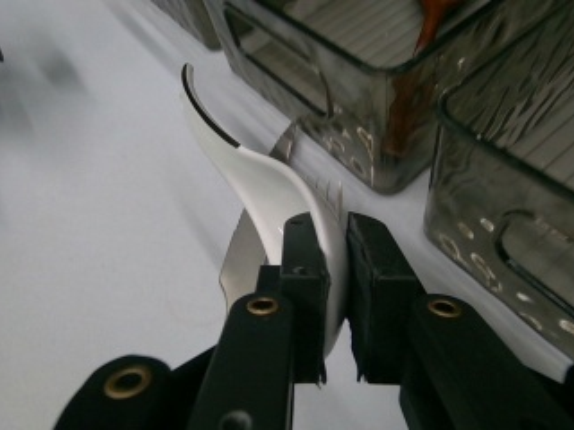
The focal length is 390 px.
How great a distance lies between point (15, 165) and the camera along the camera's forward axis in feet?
0.861

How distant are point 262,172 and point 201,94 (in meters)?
0.163

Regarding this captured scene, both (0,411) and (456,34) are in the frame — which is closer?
(456,34)

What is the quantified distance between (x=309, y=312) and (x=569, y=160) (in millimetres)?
168

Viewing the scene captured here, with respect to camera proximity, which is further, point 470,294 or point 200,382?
point 470,294

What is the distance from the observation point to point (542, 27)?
12.8 cm

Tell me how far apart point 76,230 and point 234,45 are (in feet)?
0.452

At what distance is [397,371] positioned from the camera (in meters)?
0.076

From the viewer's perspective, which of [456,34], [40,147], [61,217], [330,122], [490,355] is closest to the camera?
[490,355]

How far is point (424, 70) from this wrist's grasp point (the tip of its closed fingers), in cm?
7.0

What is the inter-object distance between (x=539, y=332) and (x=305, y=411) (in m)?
0.093

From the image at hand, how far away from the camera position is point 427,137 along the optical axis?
169 mm

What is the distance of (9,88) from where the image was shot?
0.313m

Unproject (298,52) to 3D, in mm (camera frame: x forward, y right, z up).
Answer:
(161, 5, 67)

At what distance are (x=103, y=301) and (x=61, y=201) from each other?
80 mm

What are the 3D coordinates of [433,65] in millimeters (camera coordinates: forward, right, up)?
(133, 50, 51)

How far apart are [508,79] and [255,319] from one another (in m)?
0.128

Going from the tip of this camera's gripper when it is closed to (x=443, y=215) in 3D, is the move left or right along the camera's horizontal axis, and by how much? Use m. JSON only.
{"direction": "right", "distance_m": 0.050}

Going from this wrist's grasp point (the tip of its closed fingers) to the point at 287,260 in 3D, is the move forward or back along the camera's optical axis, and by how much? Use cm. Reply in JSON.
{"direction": "back", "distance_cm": 3.2}

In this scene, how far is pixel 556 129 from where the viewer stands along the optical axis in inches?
7.34

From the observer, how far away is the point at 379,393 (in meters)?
0.146

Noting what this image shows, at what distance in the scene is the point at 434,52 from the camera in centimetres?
12.9

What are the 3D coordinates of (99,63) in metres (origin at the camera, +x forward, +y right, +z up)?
(0.302, -0.145, 0.117)

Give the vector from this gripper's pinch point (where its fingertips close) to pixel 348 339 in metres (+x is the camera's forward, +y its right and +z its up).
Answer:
(0.046, 0.015, -0.044)

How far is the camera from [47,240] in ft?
0.727

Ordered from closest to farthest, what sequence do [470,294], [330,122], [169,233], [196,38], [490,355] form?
1. [490,355]
2. [470,294]
3. [330,122]
4. [169,233]
5. [196,38]
